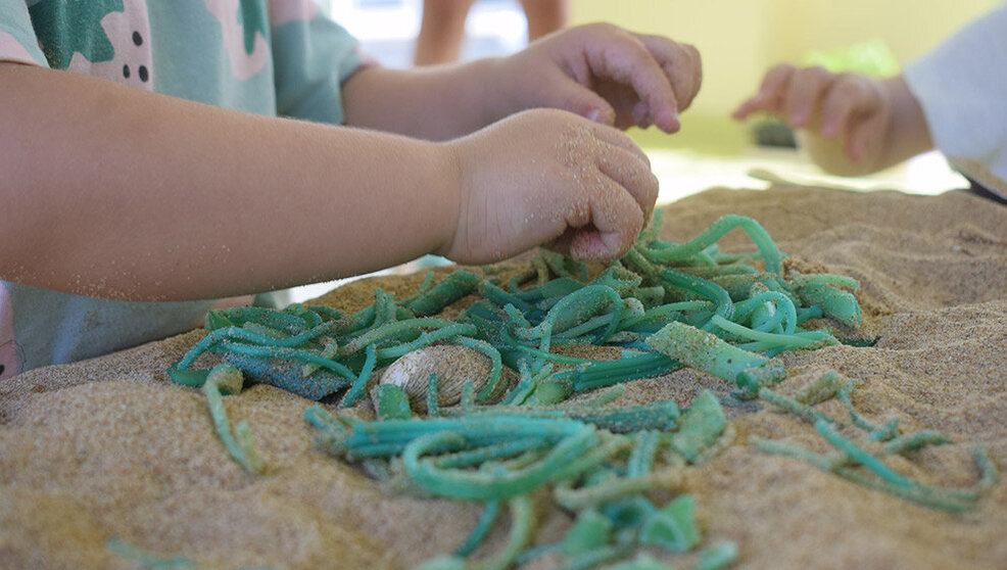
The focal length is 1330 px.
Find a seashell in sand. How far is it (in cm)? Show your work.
Location: (446, 373)
Endpoints: (381, 375), (515, 374)
Apparent span = sqrt((515 - 381)^2 + (375 - 374)^2) = 134 px
True span ≈ 5.5 cm
Depth = focal length * true span / apparent span = 1330 * 5.5 / 134 = 54.6 cm
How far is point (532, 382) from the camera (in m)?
0.546
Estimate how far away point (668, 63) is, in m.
0.713
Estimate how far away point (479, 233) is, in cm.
58.8
